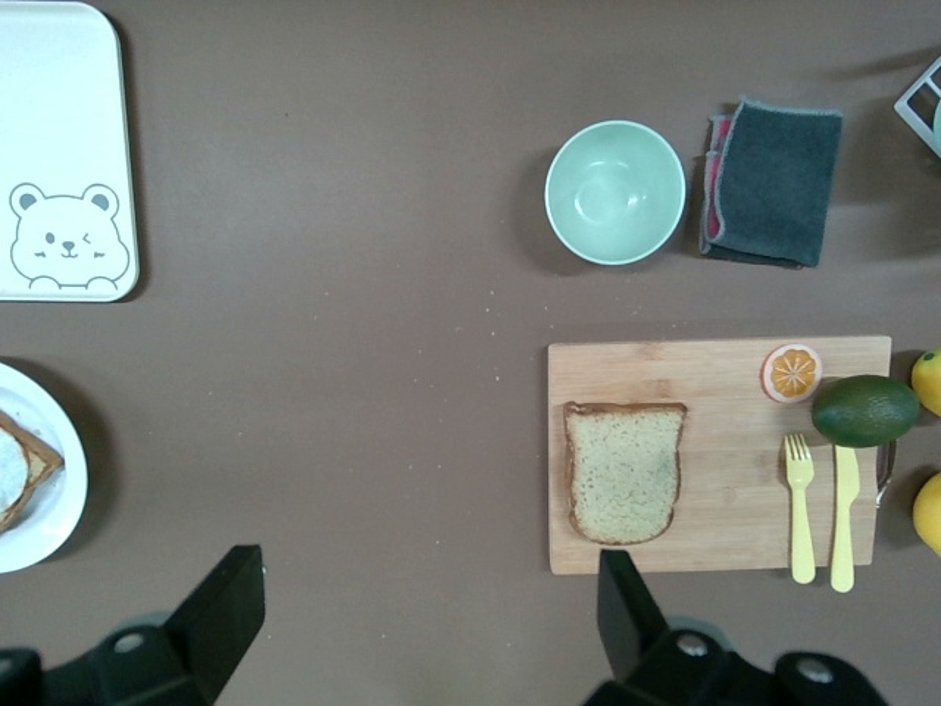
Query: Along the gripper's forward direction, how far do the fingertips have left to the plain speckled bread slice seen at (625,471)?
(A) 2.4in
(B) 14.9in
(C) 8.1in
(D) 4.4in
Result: (B)
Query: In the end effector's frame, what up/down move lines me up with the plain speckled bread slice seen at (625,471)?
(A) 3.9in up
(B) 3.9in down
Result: (B)
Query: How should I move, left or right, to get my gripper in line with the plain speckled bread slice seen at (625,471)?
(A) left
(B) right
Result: (B)
